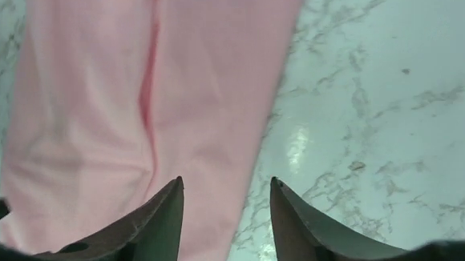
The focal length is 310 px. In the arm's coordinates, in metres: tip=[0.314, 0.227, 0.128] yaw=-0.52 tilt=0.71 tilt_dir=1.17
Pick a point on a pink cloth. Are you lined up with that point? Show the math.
Pink cloth: at (152, 58)
Where the gripper would land, going straight down: (241, 146)
Offset right in the picture ~ -0.073 m
Offset up in the picture ~ 0.072 m
Picture right, in the arm's axes = (cos(yaw), sin(yaw)) = (cos(-0.52), sin(-0.52)) = (0.868, -0.497)
Picture up, in the arm's axes = (-sin(yaw), cos(yaw)) = (0.497, 0.868)
Move = offset right * picture right + offset up * picture up = -0.073 * (0.868, -0.497) + 0.072 * (0.497, 0.868) = (-0.028, 0.099) m
Goal = tip + move = (0.314, 0.227) + (-0.028, 0.099) = (0.286, 0.326) m
Distance to move = sqrt((-0.028)**2 + 0.099**2) = 0.103 m
Lined up (within 0.02 m)? 0.103 >= 0.02, so no
